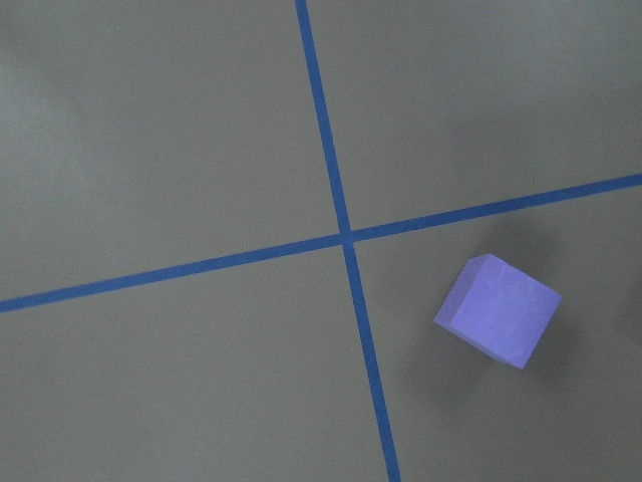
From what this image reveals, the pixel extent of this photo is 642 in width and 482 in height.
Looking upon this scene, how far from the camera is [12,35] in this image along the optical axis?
45.1 centimetres

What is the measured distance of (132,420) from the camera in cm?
40.7

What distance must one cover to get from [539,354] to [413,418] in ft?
0.39

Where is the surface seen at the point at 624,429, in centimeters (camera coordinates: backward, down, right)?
(-38.3, 15.4, 25.1)

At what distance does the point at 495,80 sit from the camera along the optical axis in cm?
43.0

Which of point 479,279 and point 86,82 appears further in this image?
point 86,82

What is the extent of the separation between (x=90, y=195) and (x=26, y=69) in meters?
0.14

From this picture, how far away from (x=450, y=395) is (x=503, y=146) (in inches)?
8.89

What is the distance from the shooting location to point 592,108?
421mm

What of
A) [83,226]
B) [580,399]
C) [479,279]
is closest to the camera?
[479,279]

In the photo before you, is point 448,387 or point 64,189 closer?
point 448,387

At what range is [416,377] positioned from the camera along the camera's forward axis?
397 mm

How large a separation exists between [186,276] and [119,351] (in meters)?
0.09

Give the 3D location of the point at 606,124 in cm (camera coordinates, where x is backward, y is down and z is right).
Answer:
(-41.8, -10.7, 25.7)

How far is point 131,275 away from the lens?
0.41m

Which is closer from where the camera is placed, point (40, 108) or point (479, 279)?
point (479, 279)

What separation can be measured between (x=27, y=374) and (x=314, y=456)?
0.27 metres

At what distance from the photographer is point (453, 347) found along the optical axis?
1.303 ft

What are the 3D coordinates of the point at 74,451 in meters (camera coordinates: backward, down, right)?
(-0.407, 0.183, -0.216)

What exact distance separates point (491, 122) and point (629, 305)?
19.8 cm

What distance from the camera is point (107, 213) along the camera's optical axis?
0.43 m

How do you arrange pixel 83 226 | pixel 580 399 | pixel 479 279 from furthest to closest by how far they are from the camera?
1. pixel 83 226
2. pixel 580 399
3. pixel 479 279

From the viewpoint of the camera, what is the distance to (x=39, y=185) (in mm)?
437
